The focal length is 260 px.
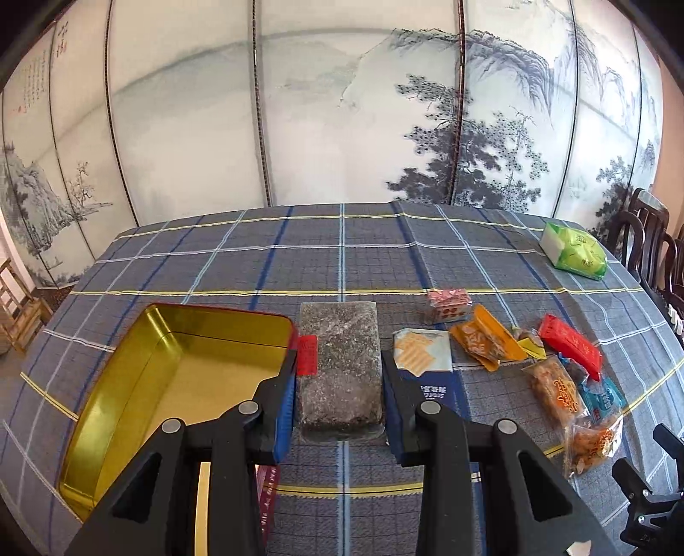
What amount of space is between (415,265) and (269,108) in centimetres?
51.7

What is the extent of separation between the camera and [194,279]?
0.35 meters

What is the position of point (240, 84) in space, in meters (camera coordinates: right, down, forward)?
(-0.244, -0.502, 0.460)

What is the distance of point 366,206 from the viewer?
1.716 feet

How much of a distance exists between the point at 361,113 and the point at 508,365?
1.956 feet

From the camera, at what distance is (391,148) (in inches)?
22.92

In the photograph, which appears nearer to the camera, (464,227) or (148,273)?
(148,273)

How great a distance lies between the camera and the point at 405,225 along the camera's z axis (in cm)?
44.6

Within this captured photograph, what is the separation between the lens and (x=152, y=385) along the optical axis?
210 millimetres

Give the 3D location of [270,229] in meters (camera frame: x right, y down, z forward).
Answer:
(-0.125, -0.109, 0.451)

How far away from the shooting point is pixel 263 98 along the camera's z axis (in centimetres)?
49.4

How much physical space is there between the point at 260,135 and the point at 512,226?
0.63 m

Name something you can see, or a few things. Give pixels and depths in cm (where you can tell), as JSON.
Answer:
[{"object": "toffee tin", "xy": [170, 368], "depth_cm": 23.0}, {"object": "pink packet", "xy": [448, 302], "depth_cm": 25.7}, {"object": "orange wrapper", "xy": [487, 341], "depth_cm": 21.7}, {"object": "dark speckled snack block", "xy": [339, 363], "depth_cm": 10.2}, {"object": "blue-and-white cracker pack", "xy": [423, 355], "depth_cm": 22.6}, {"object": "red packet", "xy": [570, 348]}]

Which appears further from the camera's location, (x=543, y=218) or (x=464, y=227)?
(x=543, y=218)

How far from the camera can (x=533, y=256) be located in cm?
37.9

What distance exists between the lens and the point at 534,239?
1.421 feet

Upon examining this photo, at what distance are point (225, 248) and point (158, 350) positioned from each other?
21.7 centimetres

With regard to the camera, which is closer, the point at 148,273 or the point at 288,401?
the point at 288,401
